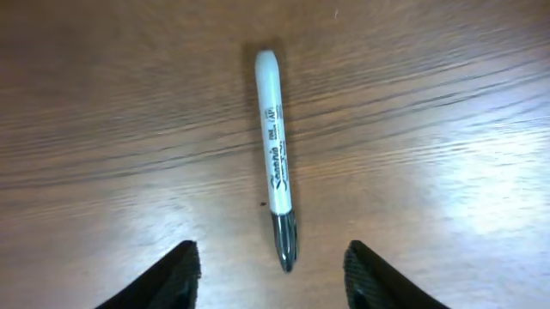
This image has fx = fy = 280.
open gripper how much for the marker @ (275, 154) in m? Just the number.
0.011
